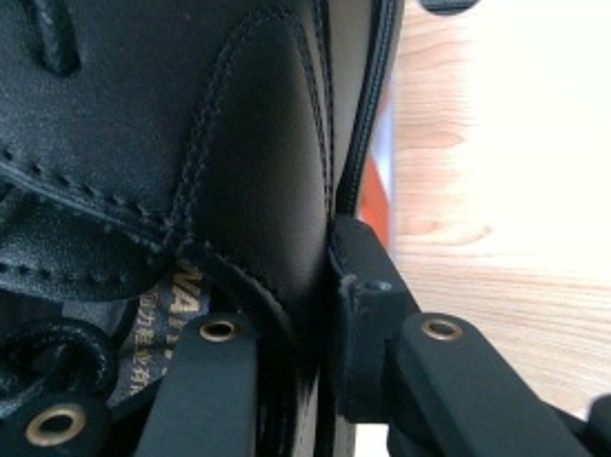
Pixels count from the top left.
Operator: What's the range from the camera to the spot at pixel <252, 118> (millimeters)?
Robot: 74 mm
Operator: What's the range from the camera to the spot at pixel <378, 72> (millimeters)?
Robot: 125 mm
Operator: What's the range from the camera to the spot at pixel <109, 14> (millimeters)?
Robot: 63 mm
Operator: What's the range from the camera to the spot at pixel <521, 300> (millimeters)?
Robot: 318 mm
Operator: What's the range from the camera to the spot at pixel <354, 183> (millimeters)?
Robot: 127 mm
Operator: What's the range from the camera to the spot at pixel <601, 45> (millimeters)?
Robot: 293 mm
